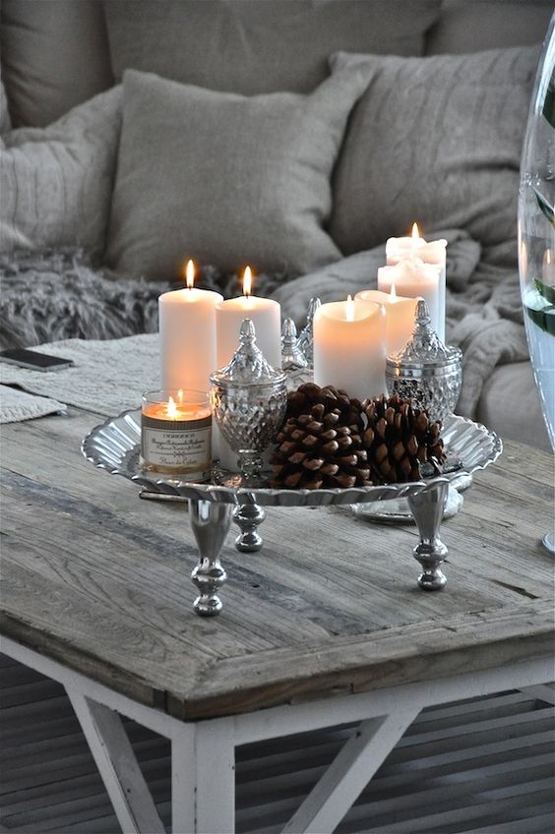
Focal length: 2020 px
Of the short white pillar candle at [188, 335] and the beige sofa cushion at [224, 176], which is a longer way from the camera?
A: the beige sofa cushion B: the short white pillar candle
A: the beige sofa cushion
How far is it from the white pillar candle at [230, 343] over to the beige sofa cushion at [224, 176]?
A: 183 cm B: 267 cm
A: 183 cm
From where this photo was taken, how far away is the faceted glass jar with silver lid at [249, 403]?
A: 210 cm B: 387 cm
A: 210 cm
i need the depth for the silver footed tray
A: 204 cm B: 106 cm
A: 204 cm
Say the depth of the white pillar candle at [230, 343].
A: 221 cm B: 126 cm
A: 221 cm
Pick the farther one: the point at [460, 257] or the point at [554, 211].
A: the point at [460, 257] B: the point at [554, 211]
A: the point at [460, 257]
